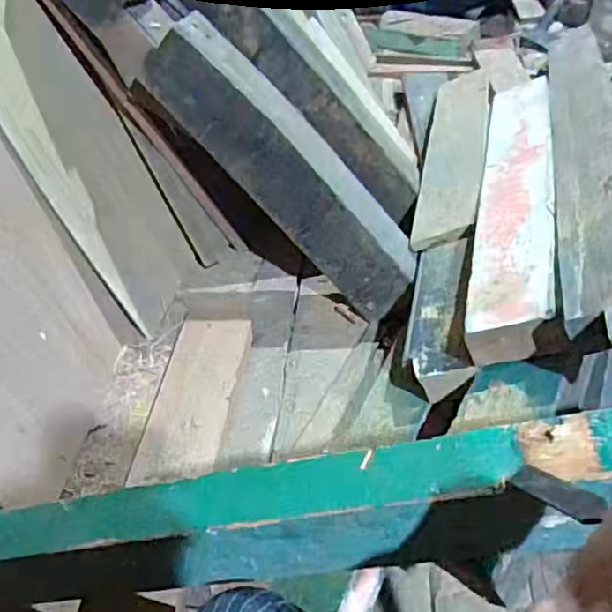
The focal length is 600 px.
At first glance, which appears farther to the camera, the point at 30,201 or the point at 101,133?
the point at 101,133

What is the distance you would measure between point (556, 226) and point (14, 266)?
2.143 ft

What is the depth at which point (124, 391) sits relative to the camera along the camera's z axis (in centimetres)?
87.6

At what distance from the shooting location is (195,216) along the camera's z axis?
40.20 inches

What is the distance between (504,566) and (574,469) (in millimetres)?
124

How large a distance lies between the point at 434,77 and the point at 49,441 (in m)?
1.175

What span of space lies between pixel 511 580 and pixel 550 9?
169.0cm

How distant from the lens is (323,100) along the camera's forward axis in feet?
3.134

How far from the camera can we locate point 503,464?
0.435 m

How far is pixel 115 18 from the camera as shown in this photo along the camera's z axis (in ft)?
2.514

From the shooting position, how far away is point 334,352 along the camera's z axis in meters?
0.927

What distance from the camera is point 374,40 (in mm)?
1647

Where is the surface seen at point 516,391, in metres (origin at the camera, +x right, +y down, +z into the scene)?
(0.216, 0.088, 0.622)

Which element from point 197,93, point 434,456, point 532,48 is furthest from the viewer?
point 532,48

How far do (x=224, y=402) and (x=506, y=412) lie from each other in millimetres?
371

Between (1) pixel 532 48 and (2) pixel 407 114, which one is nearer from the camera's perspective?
(2) pixel 407 114

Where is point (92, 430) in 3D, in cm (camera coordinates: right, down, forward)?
(-29.1, 17.0, 82.4)

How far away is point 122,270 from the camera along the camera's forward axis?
90.5 centimetres

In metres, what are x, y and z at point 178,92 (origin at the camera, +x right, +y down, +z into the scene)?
(-0.171, -0.286, 0.810)

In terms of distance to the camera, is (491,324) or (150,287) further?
(150,287)

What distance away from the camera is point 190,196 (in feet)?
3.297

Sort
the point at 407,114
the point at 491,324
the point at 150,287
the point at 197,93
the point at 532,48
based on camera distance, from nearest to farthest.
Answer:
1. the point at 491,324
2. the point at 197,93
3. the point at 150,287
4. the point at 407,114
5. the point at 532,48

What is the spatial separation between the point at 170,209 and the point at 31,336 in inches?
13.27
